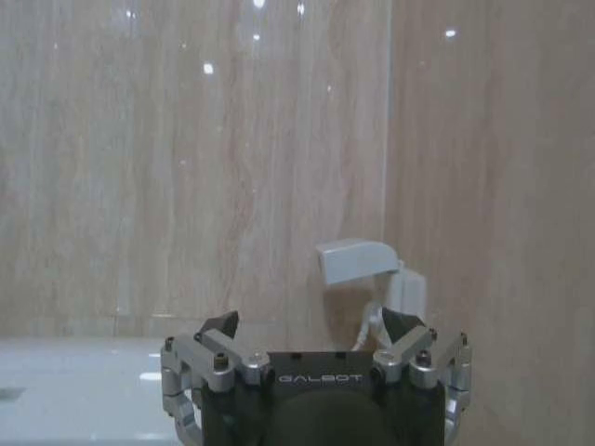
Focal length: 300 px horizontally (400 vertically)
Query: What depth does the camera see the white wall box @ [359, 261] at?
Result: Maybe 42.0 centimetres.
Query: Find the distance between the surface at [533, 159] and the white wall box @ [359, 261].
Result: My estimate is 21.9 centimetres.
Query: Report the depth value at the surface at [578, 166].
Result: The depth is 21.5 centimetres.
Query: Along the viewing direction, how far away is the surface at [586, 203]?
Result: 20.9 centimetres.
